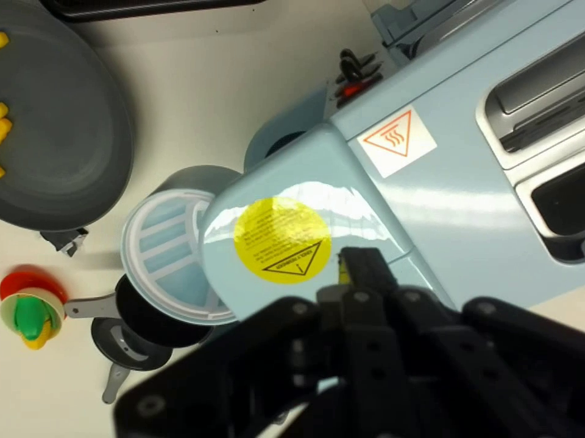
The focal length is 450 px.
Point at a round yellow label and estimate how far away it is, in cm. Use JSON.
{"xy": [281, 232], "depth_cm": 28.9}
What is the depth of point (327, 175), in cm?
26.9
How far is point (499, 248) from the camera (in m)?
0.281
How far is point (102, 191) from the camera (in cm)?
51.4
